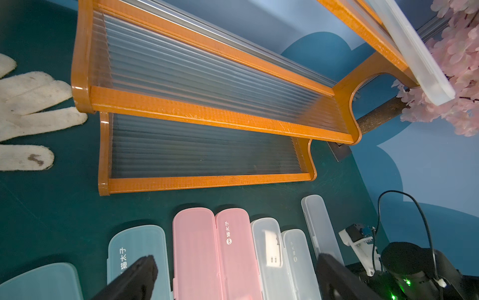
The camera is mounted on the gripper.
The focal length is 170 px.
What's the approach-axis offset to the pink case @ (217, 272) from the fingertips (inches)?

4.4 in.

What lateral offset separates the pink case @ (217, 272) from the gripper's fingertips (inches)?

It comes to 1.3 in to the left.

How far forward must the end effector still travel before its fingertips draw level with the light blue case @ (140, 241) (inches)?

That'd be 4.3 in.

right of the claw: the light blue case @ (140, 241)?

No.

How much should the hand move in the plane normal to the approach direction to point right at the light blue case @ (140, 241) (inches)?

It's 5.5 in to the left and 4.7 in down.

